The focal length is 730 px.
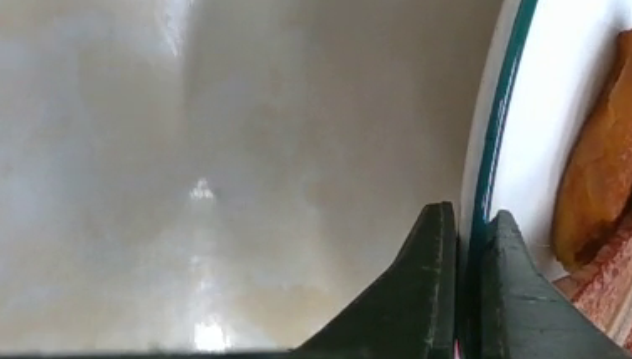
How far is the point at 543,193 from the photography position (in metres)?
0.175

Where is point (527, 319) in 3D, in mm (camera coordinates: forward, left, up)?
(86, -26, -17)

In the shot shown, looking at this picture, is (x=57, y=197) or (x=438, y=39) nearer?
(x=57, y=197)

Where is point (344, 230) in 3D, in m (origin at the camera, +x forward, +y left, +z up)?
(0.180, -0.008, -0.012)

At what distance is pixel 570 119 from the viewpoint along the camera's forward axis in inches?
6.89

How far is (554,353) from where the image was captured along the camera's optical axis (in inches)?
2.96

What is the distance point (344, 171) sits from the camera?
17.3 centimetres

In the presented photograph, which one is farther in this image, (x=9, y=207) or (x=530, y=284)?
(x=9, y=207)

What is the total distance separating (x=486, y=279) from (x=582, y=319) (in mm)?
20

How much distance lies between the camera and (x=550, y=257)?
0.599ft

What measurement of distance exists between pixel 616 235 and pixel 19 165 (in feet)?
0.433

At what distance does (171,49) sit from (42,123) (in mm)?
25

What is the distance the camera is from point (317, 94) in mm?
161

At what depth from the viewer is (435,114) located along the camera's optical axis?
0.183 metres

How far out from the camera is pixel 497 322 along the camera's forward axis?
8.7 centimetres

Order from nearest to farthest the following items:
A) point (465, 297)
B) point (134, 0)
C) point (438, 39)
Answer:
point (465, 297) → point (134, 0) → point (438, 39)

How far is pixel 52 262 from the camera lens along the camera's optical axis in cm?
14.4

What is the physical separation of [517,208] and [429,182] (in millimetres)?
29

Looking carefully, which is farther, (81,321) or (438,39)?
(438,39)

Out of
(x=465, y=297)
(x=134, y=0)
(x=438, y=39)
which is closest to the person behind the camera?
(x=465, y=297)

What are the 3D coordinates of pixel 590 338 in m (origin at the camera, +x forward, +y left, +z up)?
(0.079, -0.031, -0.018)

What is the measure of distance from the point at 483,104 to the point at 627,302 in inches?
3.46

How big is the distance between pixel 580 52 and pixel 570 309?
3.96 inches
